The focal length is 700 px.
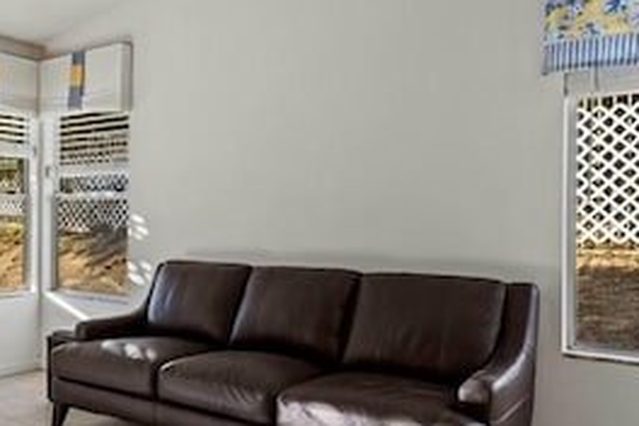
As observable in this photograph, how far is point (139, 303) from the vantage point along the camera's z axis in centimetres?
462

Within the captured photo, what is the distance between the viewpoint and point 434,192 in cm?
364

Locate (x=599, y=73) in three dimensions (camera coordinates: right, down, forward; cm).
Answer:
(118, -61, 334)

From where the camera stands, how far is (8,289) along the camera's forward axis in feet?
16.1

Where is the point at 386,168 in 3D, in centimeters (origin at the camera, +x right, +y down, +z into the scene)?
(31, -23, 376)

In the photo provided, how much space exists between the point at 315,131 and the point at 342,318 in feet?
3.54

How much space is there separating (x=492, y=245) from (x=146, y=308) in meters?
1.94

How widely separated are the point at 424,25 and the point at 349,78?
47 centimetres

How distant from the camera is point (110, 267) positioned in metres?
4.84

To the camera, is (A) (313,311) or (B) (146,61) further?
(B) (146,61)

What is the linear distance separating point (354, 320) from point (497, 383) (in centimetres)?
92

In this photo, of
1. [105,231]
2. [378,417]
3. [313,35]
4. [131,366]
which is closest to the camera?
[378,417]

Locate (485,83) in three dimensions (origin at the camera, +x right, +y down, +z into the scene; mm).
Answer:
(750, -616, 3533)

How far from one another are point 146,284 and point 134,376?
4.56ft

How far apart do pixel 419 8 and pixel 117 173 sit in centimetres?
233

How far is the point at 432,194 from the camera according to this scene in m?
3.65

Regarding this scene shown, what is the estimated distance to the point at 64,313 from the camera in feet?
16.3

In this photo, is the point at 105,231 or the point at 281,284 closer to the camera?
the point at 281,284

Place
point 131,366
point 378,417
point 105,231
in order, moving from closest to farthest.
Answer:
1. point 378,417
2. point 131,366
3. point 105,231

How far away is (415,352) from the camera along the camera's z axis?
324 cm

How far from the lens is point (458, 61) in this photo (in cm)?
359

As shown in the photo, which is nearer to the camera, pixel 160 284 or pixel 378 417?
pixel 378 417

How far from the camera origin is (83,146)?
4.93 meters
